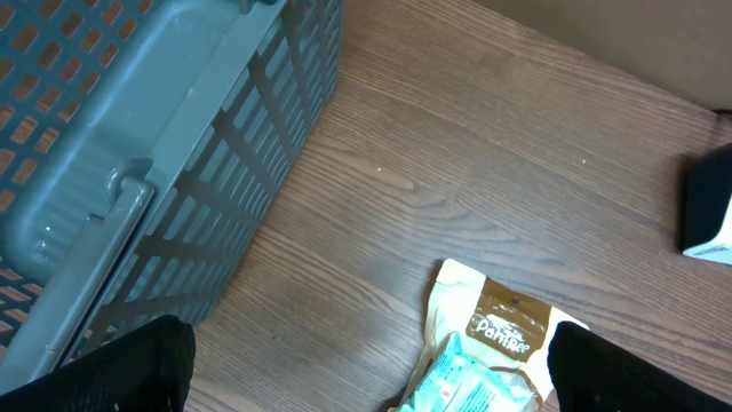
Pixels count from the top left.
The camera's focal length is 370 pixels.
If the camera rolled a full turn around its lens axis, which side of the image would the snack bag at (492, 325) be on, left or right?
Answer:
right
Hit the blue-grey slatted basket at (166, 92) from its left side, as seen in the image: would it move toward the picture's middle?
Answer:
yes
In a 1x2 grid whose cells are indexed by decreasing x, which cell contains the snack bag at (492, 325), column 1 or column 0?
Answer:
column 0
